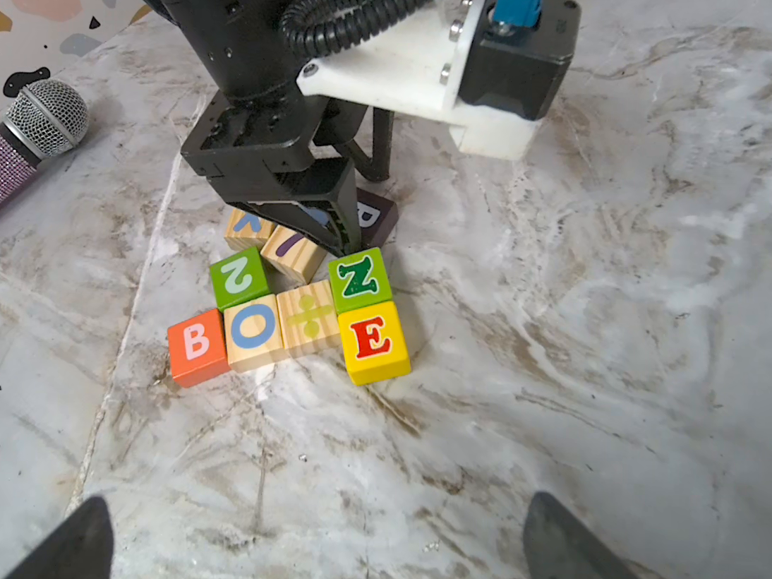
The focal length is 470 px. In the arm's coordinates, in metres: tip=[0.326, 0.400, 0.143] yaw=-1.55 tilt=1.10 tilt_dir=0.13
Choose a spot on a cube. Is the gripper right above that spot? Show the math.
Cube: pixel (237, 274)
Spot straight below the gripper: (386, 569)
Offset right in the image ≈ -0.070 m
Offset up in the image ≈ 0.127 m
Image right, in the arm's axes = (cos(yaw), sin(yaw)) = (cos(-1.55), sin(-1.55)) = (0.021, -1.000)
Image up, in the arm's axes = (-sin(yaw), cos(yaw)) = (1.000, 0.021)
Move = offset right × image right + offset up × image up = -0.070 × (0.021, -1.000) + 0.127 × (1.000, 0.021) = (0.126, 0.073) m
Goal = tip + move = (0.326, 0.400) + (0.126, 0.073) = (0.452, 0.473) m
Length of the move = √(0.126² + 0.073²) = 0.146 m
Lined up (within 0.02 m)? 0.146 ≥ 0.02, so no
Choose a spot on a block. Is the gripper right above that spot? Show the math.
Block: pixel (199, 362)
Spot straight below the gripper: (386, 569)
Offset right in the image ≈ -0.087 m
Offset up in the image ≈ 0.083 m
Image right, in the arm's axes = (cos(yaw), sin(yaw)) = (cos(-1.55), sin(-1.55)) = (0.021, -1.000)
Image up, in the arm's axes = (-sin(yaw), cos(yaw)) = (1.000, 0.021)
Move = offset right × image right + offset up × image up = -0.087 × (0.021, -1.000) + 0.083 × (1.000, 0.021) = (0.081, 0.089) m
Goal = tip + move = (0.326, 0.400) + (0.081, 0.089) = (0.407, 0.489) m
Length of the move = √(0.081² + 0.089²) = 0.120 m
Lined up (within 0.02 m)? 0.120 ≥ 0.02, so no
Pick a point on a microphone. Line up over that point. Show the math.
Microphone: pixel (44, 123)
Spot straight below the gripper: (386, 569)
Offset right in the image ≈ -0.223 m
Offset up in the image ≈ 0.253 m
Image right, in the arm's axes = (cos(yaw), sin(yaw)) = (cos(-1.55), sin(-1.55)) = (0.021, -1.000)
Image up, in the arm's axes = (-sin(yaw), cos(yaw)) = (1.000, 0.021)
Move = offset right × image right + offset up × image up = -0.223 × (0.021, -1.000) + 0.253 × (1.000, 0.021) = (0.248, 0.228) m
Goal = tip + move = (0.326, 0.400) + (0.248, 0.228) = (0.574, 0.628) m
Length of the move = √(0.248² + 0.228²) = 0.337 m
Lined up before the move (within 0.02 m)? 0.337 ≥ 0.02, so no
